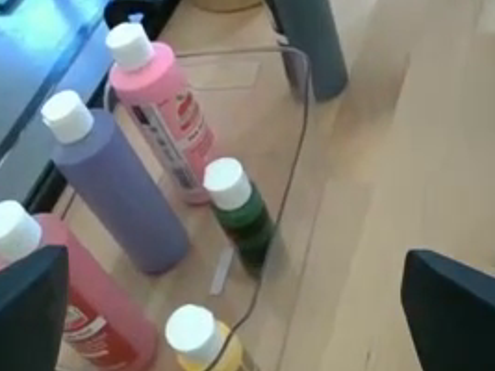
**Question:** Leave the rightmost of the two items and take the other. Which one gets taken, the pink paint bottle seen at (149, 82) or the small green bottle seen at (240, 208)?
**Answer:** The pink paint bottle.

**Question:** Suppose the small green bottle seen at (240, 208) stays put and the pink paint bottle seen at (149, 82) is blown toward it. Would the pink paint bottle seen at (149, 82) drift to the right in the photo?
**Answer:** Yes.

